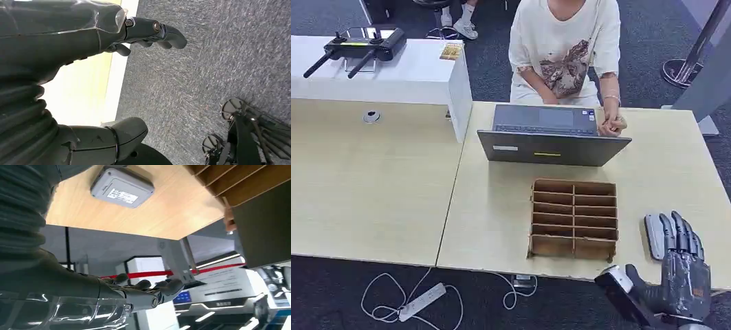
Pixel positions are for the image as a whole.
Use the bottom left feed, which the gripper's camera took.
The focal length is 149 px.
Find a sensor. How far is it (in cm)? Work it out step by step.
Pixel: (122, 187)
Opposite edges: (95, 178), (151, 194)
Size in pixels = √((151 - 95)² + (194 - 178)²) = 58 px
Actual size ≈ 12.3 cm
Depth = focal length · actual size / size in pixels = 149 · 12.3 / 58 = 31.6 cm
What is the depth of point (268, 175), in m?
0.191
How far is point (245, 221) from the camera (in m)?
0.292
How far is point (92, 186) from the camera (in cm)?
29.2
